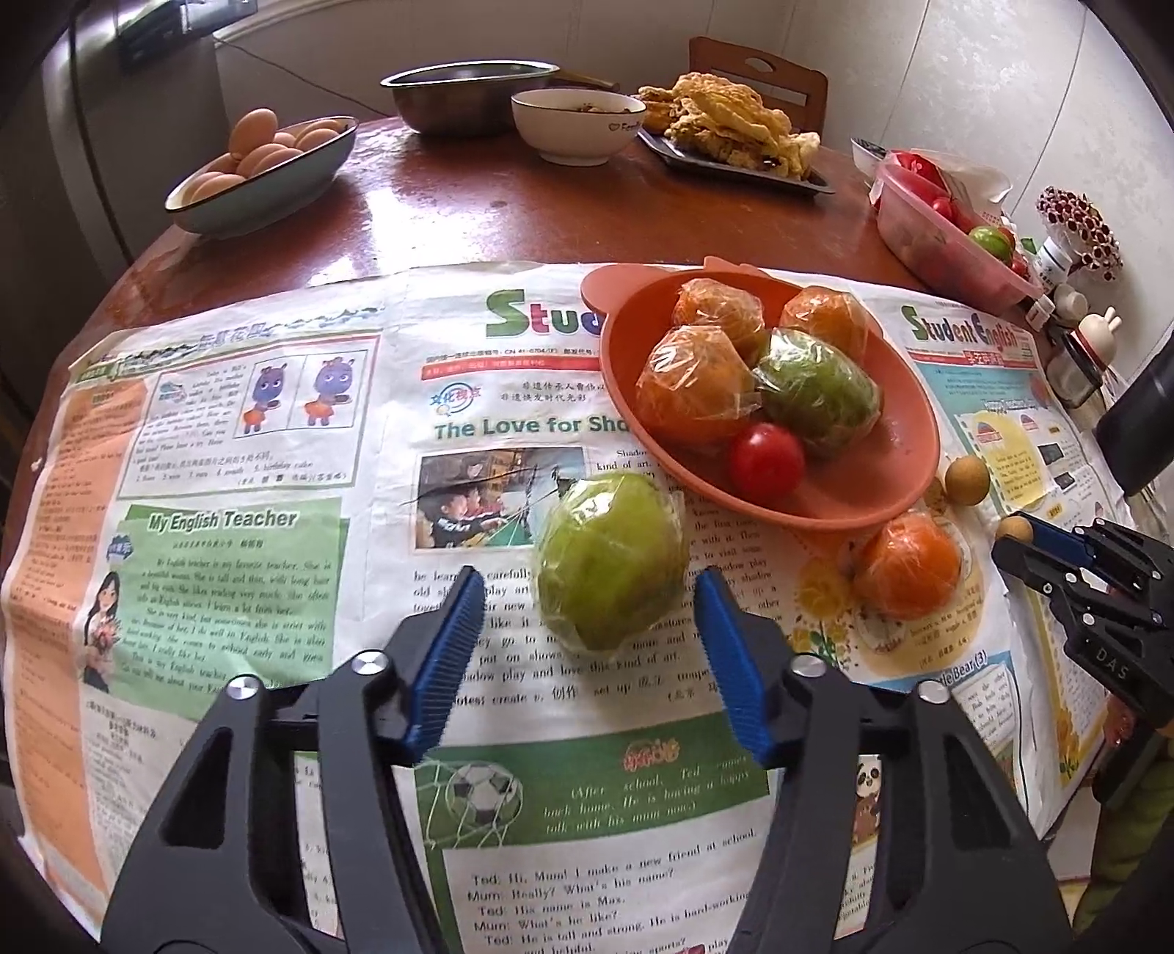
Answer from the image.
| the white bowl seen at (552, 120)–the red tomato seen at (768, 461) distance (centimetres) | 30.5 |
| the plastic-wrapped green fruit seen at (613, 548) ↔ the steel bowl seen at (450, 97) distance (centimetres) | 42.7 |
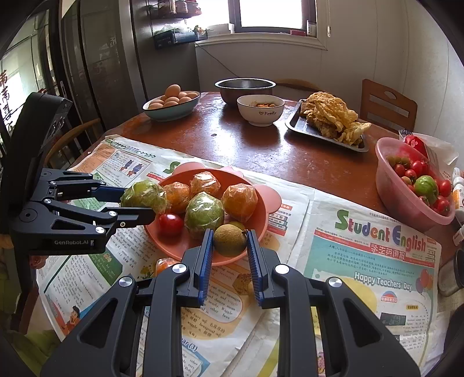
| the white bowl seen at (261, 117)–the orange bowl seen at (269, 200) distance (centimetres) | 23.6 |
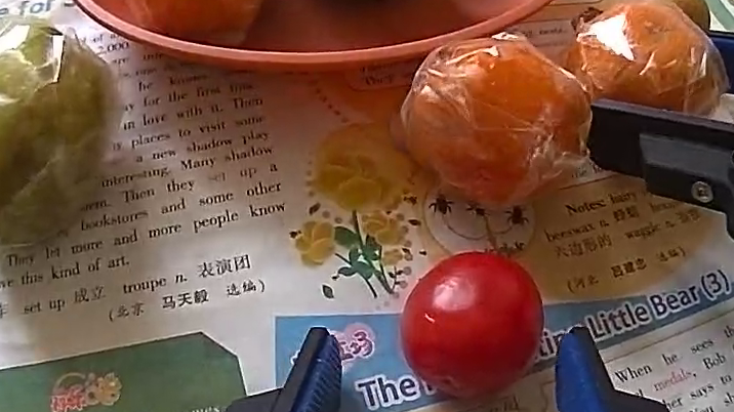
| the red tomato seen at (471, 326)–the green fruit seen at (26, 117) distance (centimetres) | 9.6 |
